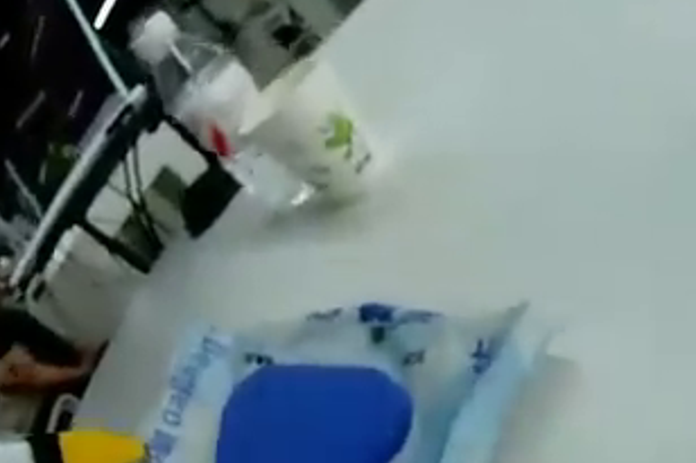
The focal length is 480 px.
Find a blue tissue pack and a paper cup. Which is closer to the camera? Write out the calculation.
Blue tissue pack: at (290, 427), depth: about 18.6 cm
Paper cup: at (303, 123), depth: about 25.4 cm
Compare the depths: 18.6 < 25.4
Closer to the camera: blue tissue pack
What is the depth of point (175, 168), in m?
1.73
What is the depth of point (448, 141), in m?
0.28
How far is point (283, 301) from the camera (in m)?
0.28
